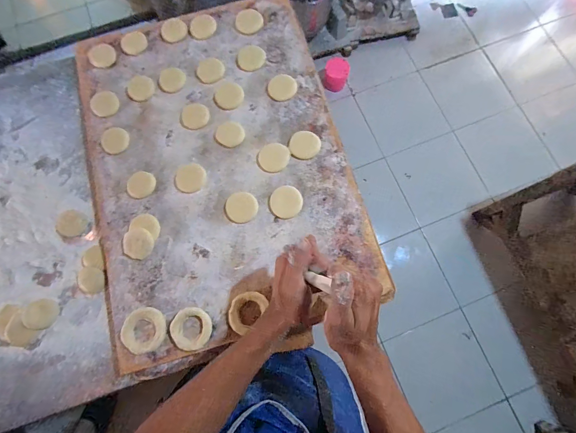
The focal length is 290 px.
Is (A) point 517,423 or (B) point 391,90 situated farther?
(B) point 391,90

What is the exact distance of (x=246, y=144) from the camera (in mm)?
513

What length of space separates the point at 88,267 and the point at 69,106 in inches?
12.87

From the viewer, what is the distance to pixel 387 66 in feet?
5.604

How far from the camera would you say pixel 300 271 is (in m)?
0.331

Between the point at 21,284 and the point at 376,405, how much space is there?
0.575m

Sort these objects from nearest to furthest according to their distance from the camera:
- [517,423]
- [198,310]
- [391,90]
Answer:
[198,310]
[517,423]
[391,90]

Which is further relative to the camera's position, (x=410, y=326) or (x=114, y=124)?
(x=410, y=326)

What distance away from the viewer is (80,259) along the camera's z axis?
20.00 inches

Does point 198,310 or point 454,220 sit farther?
point 454,220

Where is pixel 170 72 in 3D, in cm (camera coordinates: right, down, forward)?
(-21.9, -26.8, 55.3)

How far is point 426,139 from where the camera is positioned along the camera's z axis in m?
1.511

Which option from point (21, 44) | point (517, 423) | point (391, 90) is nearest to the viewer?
point (517, 423)

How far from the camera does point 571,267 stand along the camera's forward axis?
1.240 m

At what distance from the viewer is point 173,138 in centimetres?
52.2

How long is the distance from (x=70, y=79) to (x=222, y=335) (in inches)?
22.88

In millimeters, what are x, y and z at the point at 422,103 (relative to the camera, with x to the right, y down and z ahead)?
(750, -623, 1601)

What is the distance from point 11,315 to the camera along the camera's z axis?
0.482m

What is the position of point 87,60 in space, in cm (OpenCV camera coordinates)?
(-38.1, -29.7, 56.7)

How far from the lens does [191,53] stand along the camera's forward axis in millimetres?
564

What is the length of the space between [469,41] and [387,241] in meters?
1.333

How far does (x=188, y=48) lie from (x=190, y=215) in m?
0.332

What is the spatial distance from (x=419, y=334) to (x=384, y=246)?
422mm
